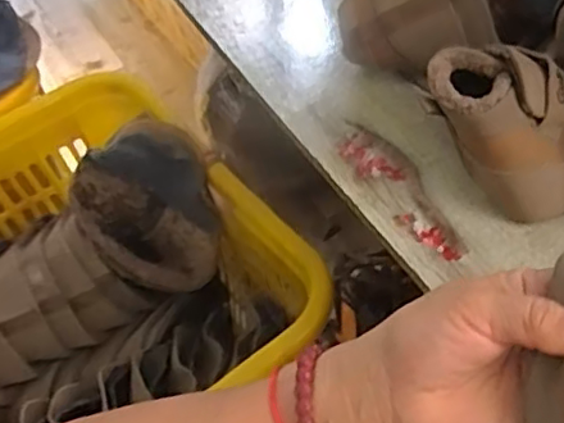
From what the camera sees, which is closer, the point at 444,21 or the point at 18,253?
the point at 444,21

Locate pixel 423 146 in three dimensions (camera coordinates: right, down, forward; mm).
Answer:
(132, -60, 648)

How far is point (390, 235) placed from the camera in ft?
1.957

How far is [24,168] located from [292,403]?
0.810m

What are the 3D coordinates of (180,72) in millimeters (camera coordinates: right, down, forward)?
(-227, -329, 1764)

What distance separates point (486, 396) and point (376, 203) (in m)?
0.315

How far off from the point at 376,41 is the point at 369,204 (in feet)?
0.536

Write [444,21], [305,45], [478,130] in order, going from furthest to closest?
[305,45] → [444,21] → [478,130]

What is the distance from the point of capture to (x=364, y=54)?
68.1 cm

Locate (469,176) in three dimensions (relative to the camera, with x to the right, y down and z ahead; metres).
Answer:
(0.165, -0.031, 0.610)

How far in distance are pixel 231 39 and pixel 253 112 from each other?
0.386 m

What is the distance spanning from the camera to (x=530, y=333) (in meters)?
0.288

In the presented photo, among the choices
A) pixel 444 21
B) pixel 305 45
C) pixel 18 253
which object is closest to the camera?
pixel 444 21

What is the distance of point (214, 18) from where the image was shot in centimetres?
80.1

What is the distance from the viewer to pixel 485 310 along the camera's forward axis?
297 millimetres

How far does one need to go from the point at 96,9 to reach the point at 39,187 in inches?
35.54

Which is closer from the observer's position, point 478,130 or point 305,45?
point 478,130

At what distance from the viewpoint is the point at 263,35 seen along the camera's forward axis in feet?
2.537

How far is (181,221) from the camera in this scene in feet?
3.115

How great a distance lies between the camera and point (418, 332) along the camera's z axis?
1.006ft

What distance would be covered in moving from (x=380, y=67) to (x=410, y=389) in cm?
44.7

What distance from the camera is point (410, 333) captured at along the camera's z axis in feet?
1.015
